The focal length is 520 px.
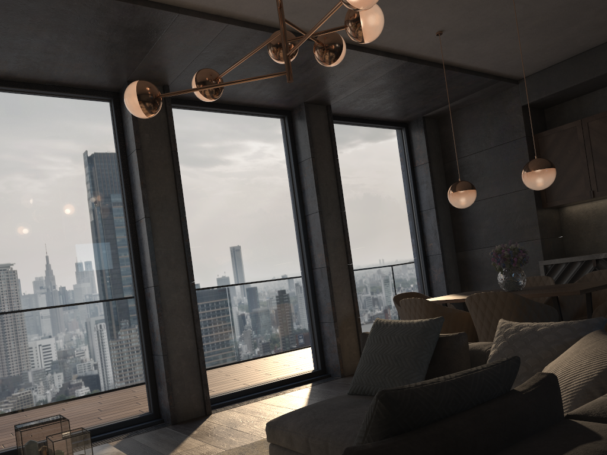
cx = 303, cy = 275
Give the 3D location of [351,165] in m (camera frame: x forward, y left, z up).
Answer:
(6.39, -0.58, 1.34)

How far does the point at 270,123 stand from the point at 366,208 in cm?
159

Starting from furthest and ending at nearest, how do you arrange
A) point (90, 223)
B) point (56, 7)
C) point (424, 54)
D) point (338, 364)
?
point (338, 364), point (424, 54), point (90, 223), point (56, 7)

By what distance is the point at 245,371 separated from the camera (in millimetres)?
5283

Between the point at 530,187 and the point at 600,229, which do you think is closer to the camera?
the point at 530,187

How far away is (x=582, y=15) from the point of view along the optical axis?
458 cm

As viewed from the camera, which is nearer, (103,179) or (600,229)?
(103,179)

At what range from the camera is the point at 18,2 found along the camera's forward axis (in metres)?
3.23

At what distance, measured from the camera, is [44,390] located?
4210mm

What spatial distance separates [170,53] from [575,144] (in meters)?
4.35

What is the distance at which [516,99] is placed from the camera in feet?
20.0

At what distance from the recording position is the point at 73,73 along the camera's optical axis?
4.27 meters

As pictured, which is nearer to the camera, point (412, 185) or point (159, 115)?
point (159, 115)

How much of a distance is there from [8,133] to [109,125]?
32.5 inches

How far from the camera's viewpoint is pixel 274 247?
5620mm

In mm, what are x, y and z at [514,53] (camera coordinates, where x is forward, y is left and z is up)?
(5222, -2102, 2220)

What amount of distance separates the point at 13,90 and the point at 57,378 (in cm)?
238

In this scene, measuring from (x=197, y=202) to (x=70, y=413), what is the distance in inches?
87.3

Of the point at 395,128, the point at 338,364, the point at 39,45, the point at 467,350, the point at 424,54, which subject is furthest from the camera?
the point at 395,128

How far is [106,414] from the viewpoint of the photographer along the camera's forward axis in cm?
447

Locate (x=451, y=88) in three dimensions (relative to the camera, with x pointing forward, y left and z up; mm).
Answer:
(5873, -1659, 2098)

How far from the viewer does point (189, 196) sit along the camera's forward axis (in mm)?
5106

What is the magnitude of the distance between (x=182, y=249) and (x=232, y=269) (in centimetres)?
71
